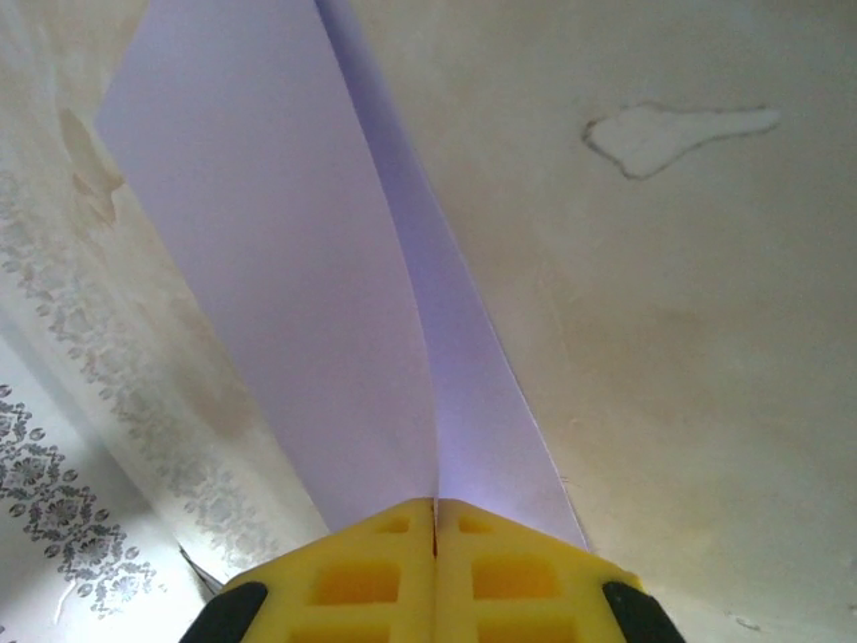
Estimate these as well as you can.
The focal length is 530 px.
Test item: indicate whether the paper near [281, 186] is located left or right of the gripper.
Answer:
left
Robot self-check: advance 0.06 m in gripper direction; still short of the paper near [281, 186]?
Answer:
nope
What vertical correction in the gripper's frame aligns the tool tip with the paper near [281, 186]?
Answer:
up 0.054 m
